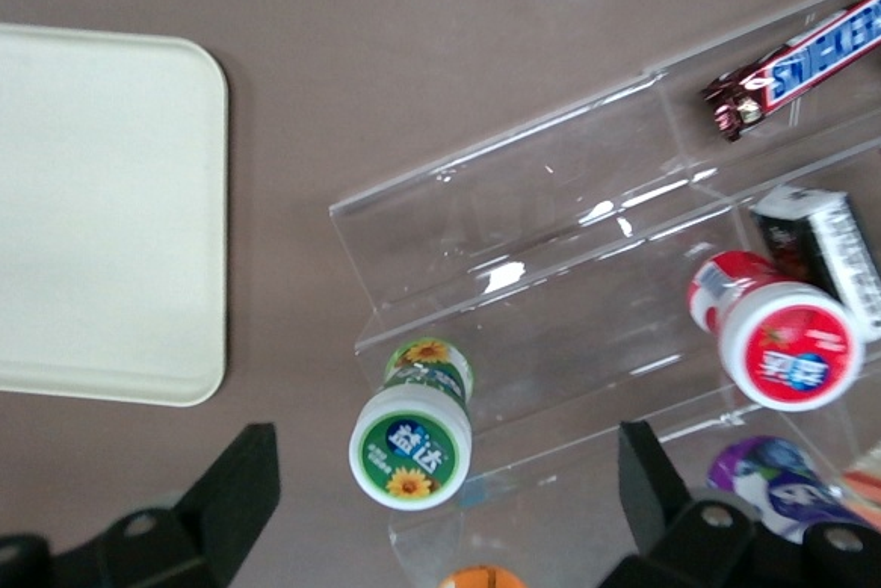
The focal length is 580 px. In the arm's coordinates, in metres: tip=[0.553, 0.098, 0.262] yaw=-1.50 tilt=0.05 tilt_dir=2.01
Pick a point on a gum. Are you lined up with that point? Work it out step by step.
Gum: pixel (411, 442)
Going straight down, the gripper lands at: (496, 248)
Error right in the picture ≈ -0.032 m
Error up in the picture ≈ -0.057 m
Picture right, in the arm's axes = (cos(yaw), sin(yaw)) = (cos(-1.50), sin(-1.50)) = (0.071, -0.997)
Picture up, in the arm's axes = (-sin(yaw), cos(yaw)) = (0.997, 0.071)
Move = error right × picture right + error up × picture up = -0.032 × (0.071, -0.997) + (-0.057) × (0.997, 0.071) = (-0.059, 0.028) m
New position = tip + move = (0.553, 0.098) + (-0.059, 0.028) = (0.494, 0.126) m
Distance to move = √((-0.059)² + 0.028²) = 0.065 m
Lined up (within 0.02 m)? 0.065 ≥ 0.02, so no
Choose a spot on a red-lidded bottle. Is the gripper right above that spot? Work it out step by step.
Red-lidded bottle: pixel (786, 340)
Going straight down, the gripper lands at: (496, 248)
Error right in the picture ≈ 0.130 m
Error up in the picture ≈ -0.012 m
Picture right, in the arm's axes = (cos(yaw), sin(yaw)) = (cos(-1.50), sin(-1.50)) = (0.071, -0.997)
Picture up, in the arm's axes = (-sin(yaw), cos(yaw)) = (0.997, 0.071)
Move = error right × picture right + error up × picture up = 0.130 × (0.071, -0.997) + (-0.012) × (0.997, 0.071) = (-0.003, -0.130) m
New position = tip + move = (0.553, 0.098) + (-0.003, -0.130) = (0.550, -0.032) m
Distance to move = √((-0.003)² + (-0.130)²) = 0.130 m
Lined up (within 0.02 m)? 0.130 ≥ 0.02, so no
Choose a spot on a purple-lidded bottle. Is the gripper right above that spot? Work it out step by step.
Purple-lidded bottle: pixel (771, 470)
Going straight down, the gripper lands at: (496, 248)
Error right in the picture ≈ 0.124 m
Error up in the picture ≈ -0.069 m
Picture right, in the arm's axes = (cos(yaw), sin(yaw)) = (cos(-1.50), sin(-1.50)) = (0.071, -0.997)
Picture up, in the arm's axes = (-sin(yaw), cos(yaw)) = (0.997, 0.071)
Move = error right × picture right + error up × picture up = 0.124 × (0.071, -0.997) + (-0.069) × (0.997, 0.071) = (-0.060, -0.129) m
New position = tip + move = (0.553, 0.098) + (-0.060, -0.129) = (0.493, -0.031) m
Distance to move = √((-0.060)² + (-0.129)²) = 0.142 m
Lined up (within 0.02 m)? 0.142 ≥ 0.02, so no
